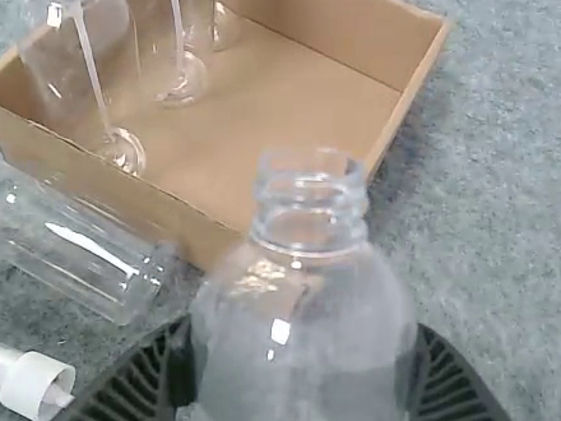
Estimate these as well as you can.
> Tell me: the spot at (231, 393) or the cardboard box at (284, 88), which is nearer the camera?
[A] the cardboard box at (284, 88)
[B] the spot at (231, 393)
B
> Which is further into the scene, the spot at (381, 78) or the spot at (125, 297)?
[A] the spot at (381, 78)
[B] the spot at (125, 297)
A
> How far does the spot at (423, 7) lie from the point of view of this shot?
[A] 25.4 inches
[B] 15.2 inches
B
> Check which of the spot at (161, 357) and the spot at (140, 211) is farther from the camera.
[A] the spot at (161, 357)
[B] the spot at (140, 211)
B
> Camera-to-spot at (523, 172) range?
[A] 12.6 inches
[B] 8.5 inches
A
